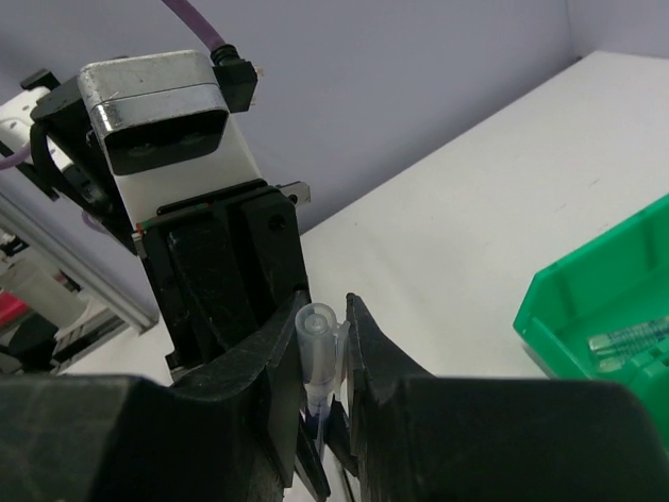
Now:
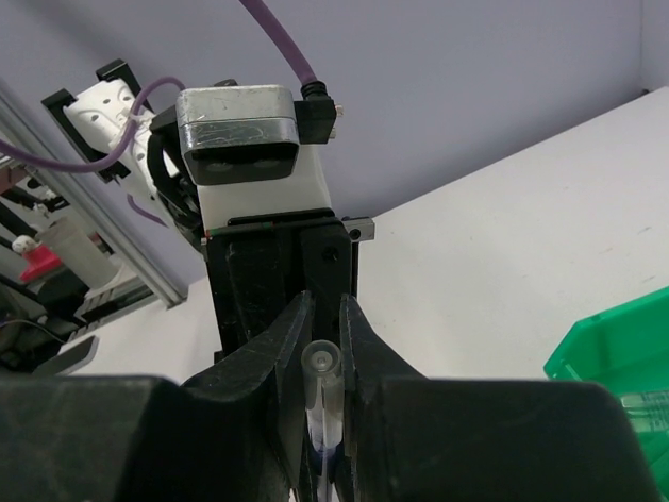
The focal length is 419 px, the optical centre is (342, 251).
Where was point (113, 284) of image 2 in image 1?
[82, 320]
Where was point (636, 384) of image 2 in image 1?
[603, 327]
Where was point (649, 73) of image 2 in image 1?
[580, 39]
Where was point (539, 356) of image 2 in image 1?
[508, 316]
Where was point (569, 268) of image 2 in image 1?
[528, 230]
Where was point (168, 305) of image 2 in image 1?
[140, 331]
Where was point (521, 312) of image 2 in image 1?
[487, 278]
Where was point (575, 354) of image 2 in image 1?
[541, 306]
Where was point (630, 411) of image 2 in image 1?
[599, 351]
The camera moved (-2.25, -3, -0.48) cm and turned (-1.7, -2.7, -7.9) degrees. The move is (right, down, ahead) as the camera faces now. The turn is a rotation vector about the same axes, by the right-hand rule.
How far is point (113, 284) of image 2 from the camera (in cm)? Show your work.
Same point in image 1: (82, 320)
Lens distortion: small
Corrected for the turn = (82, 320) rotated by (1.7, 2.7, 7.9) degrees = (103, 272)
Shift in y = 272 - 284 = -12 px
Pixels from centre = 272 - 251 = 21 px
Depth = (focal length · move down - pixels from centre · move ahead) / shift = (419 · (-3) - 21 · (-0.48)) / (-12) = (-1257 - (-10.08)) / (-12) = -1246.92 / (-12) = 103.9 cm
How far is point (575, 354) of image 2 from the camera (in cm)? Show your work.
Same point in image 1: (541, 306)
Lens distortion: small
Corrected for the turn = (541, 306) rotated by (1.7, 2.7, 7.9) degrees = (556, 323)
Shift in y = 323 - 354 = -31 px
Pixels from centre = 323 - 251 = 72 px
Depth = (focal length · move down - pixels from centre · move ahead) / shift = (419 · (-3) - 72 · (-0.48)) / (-31) = (-1257 - (-34.56)) / (-31) = -1222.44 / (-31) = 39.4 cm
